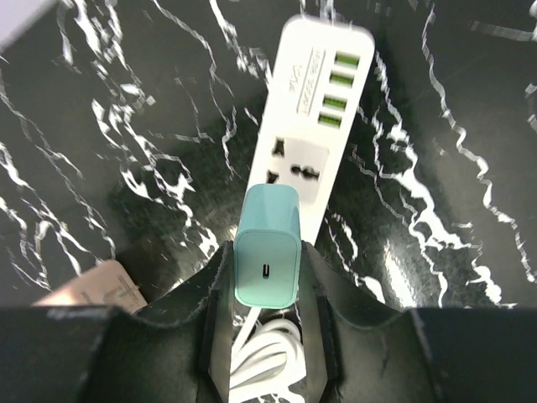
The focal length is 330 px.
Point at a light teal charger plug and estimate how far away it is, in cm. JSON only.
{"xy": [267, 245], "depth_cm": 13.0}
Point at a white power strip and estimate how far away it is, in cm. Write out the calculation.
Position in the image: (323, 59)
Edges: (264, 113), (346, 138)
Span in the image = √((346 − 264)² + (138 − 113)²) = 86 px
Real span ≈ 4.8 cm
Distance from the camera = focal length × real span / span in the image = 330 × 4.8 / 86 = 18.4 cm
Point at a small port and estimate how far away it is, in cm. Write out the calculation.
Position in the image: (341, 59)
Edges: (335, 57), (358, 63)
Span in the image = √((358 − 335)² + (63 − 57)²) = 24 px
Real span ≈ 1.3 cm
Distance from the camera = focal length × real span / span in the image = 330 × 1.3 / 24 = 17.9 cm
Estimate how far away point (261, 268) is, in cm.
13.4
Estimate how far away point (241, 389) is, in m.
0.247
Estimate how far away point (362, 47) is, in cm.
16.6
